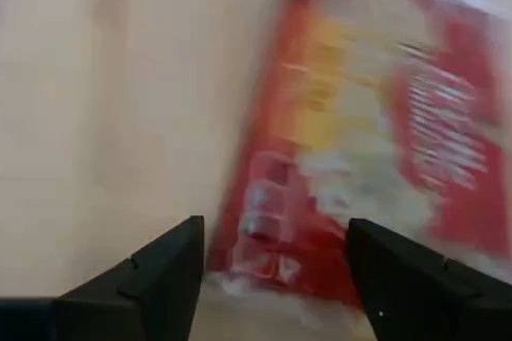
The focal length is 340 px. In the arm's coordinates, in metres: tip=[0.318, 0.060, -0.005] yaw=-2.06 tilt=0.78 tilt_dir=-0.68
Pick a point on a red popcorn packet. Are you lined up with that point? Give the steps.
Red popcorn packet: at (373, 144)
Where the gripper would land if lowered vertically: (273, 229)
Offset right in the picture ≈ 0.035 m
Offset up in the picture ≈ 0.030 m
Picture right, in the arm's axes = (cos(yaw), sin(yaw)) = (cos(-2.06), sin(-2.06)) = (-0.470, -0.883)
Picture up, in the arm's axes = (-sin(yaw), cos(yaw)) = (0.883, -0.470)
Move = offset right × picture right + offset up × picture up = 0.035 × (-0.470, -0.883) + 0.030 × (0.883, -0.470) = (0.010, -0.045) m
New position = tip + move = (0.318, 0.060) + (0.010, -0.045) = (0.328, 0.015) m
Length of the move = √(0.010² + (-0.045)²) = 0.046 m
Lined up (within 0.02 m)? 0.046 ≥ 0.02, so no
